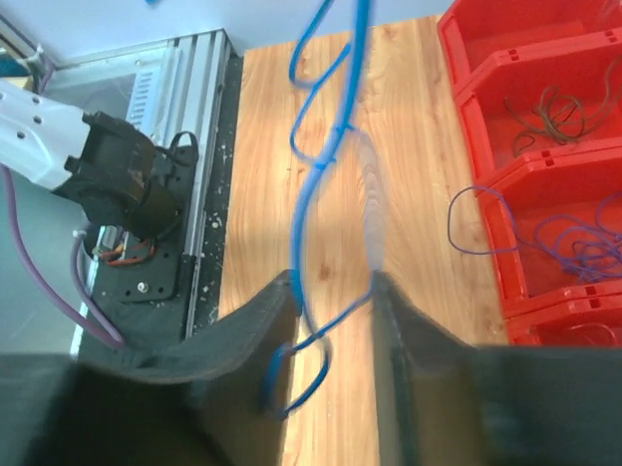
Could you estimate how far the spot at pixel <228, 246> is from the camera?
49.2cm
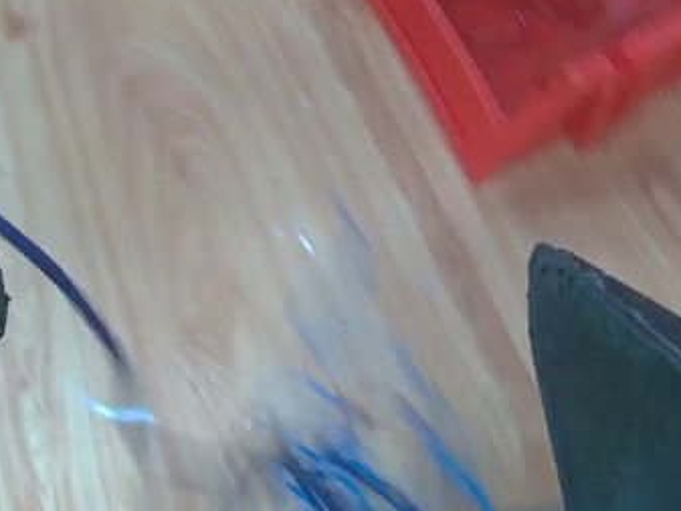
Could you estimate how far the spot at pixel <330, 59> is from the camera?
40.9cm
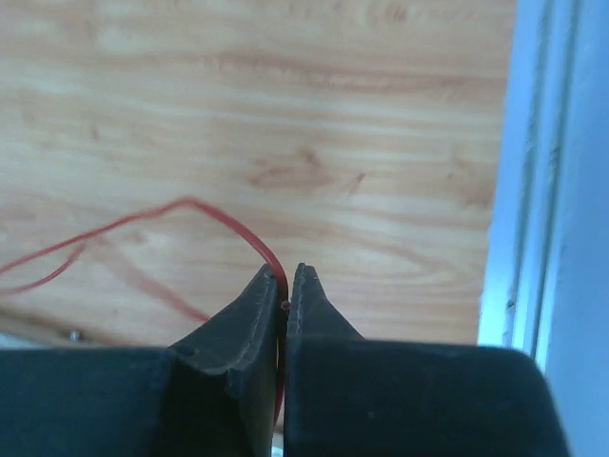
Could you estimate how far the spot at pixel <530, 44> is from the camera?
33.1cm
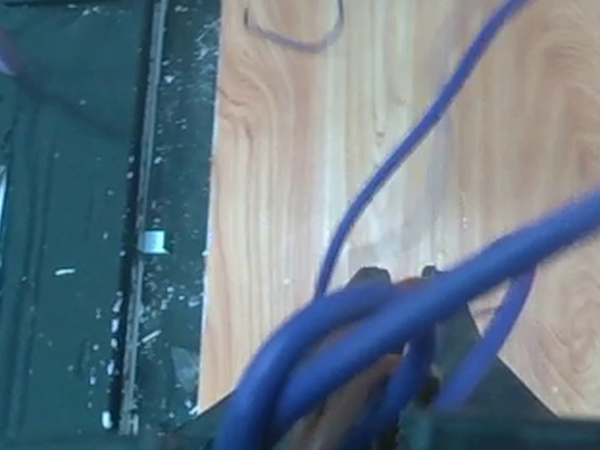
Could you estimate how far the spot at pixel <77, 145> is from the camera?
41.8cm
